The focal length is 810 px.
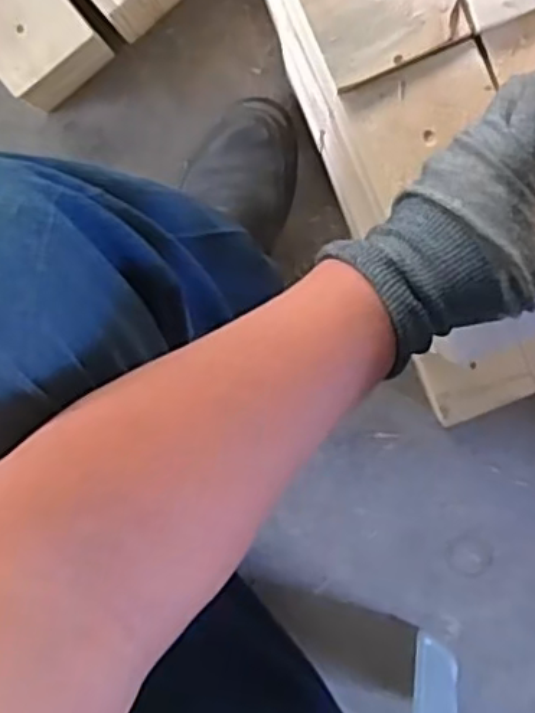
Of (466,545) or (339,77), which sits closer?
(339,77)

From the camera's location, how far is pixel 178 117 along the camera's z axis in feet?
2.581

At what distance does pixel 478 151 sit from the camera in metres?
0.400

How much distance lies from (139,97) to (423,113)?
14.83 inches

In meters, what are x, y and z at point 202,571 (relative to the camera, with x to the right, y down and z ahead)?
(-0.025, 0.083, 0.319)

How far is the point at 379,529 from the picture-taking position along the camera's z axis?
813 millimetres

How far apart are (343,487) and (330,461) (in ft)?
0.094

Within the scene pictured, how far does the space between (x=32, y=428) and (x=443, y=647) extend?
626 mm

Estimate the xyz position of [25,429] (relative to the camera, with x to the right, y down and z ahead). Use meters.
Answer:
(-0.095, 0.029, 0.325)

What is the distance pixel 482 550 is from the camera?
32.02 inches

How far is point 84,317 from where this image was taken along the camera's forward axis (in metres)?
0.343

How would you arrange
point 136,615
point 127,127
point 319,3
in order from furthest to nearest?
point 127,127
point 319,3
point 136,615

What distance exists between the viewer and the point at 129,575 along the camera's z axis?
0.288m

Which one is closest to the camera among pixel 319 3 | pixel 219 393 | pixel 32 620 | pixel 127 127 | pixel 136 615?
pixel 32 620

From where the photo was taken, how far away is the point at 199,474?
30.9 centimetres

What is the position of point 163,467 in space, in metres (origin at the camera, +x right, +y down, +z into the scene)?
(-0.038, 0.041, 0.301)

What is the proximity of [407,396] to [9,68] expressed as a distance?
1.580 feet

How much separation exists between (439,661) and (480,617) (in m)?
0.067

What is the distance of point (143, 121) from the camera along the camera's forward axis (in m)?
0.777

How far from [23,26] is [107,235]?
0.438 m

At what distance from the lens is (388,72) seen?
1.572 feet

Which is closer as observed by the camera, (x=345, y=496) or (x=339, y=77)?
(x=339, y=77)

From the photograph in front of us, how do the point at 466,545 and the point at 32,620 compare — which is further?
the point at 466,545
